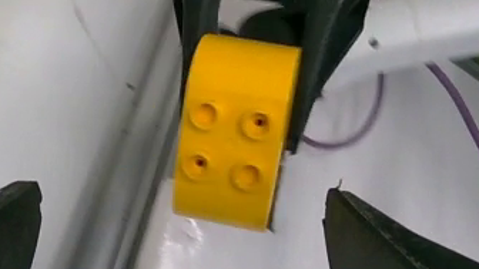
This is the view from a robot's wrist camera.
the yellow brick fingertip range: 33 millimeters.
